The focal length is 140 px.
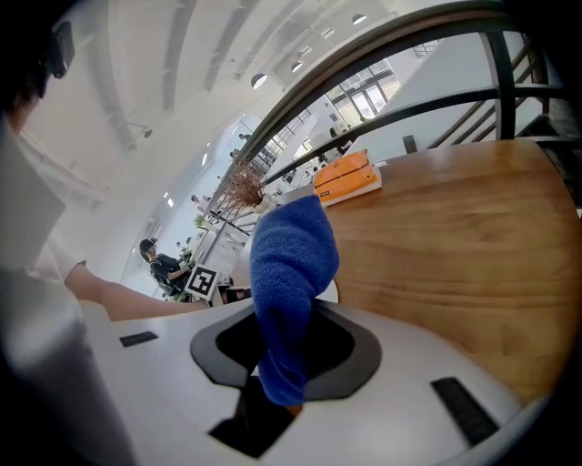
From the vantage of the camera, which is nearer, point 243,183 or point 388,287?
point 388,287

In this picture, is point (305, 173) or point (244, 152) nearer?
point (244, 152)

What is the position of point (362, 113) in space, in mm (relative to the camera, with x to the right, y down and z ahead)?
(3384, -5609, 4898)

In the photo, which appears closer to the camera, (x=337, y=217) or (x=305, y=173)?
(x=337, y=217)

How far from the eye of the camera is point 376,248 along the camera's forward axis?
0.219 metres

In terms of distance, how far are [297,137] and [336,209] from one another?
6.072 metres

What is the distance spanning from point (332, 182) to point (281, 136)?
6.256 m

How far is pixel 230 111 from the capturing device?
3.557m

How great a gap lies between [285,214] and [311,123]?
298.14 inches

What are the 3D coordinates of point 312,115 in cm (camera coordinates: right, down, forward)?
(106.2, -582.4, 564.8)

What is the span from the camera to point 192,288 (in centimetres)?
23.1

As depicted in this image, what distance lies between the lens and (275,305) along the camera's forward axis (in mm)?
73

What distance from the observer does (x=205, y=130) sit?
3.176 m

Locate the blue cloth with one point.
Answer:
[291,273]

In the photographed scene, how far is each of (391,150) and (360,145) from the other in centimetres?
43.0

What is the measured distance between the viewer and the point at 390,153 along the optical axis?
1.433 meters

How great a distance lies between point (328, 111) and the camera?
544.2 cm

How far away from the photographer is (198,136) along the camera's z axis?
3.071 m
